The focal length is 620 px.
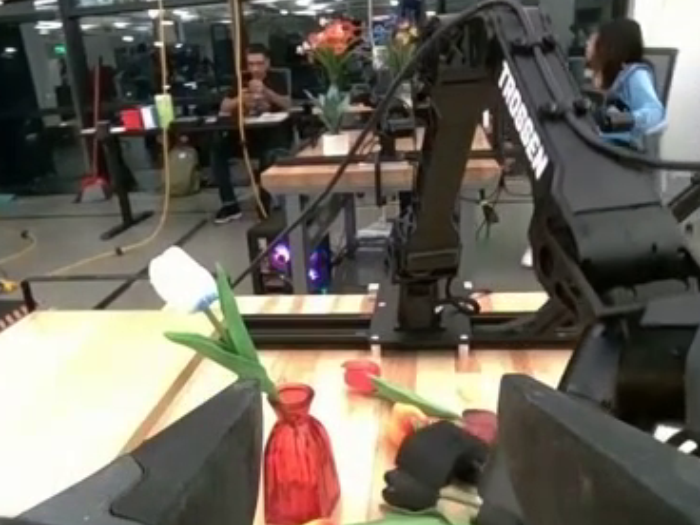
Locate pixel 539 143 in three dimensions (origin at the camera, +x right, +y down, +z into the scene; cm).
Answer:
(11.8, -7.4, 39.4)

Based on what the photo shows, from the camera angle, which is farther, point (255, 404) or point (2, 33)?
point (2, 33)

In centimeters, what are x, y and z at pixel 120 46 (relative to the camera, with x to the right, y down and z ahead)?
(-177.6, -166.6, 478.2)

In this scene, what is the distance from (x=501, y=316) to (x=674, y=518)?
772 mm

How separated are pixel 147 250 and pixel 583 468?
166.55 inches

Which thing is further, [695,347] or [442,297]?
[442,297]

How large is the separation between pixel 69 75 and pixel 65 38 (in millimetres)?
266

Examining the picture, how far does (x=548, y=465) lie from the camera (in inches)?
3.38

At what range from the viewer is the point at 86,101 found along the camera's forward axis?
15.968 ft

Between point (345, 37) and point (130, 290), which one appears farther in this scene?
point (130, 290)

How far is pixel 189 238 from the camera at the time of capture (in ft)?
13.804

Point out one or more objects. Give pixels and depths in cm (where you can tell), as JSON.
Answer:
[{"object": "red vase", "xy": [295, 463], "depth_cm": 46.9}, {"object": "white tulip", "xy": [183, 276]}, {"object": "table", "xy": [531, 172]}]

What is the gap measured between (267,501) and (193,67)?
4739 mm

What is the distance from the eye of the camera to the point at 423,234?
702 mm

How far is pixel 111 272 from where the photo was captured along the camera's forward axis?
366.2 centimetres

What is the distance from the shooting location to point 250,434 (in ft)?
0.294

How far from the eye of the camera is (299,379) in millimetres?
715

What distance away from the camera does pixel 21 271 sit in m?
3.767
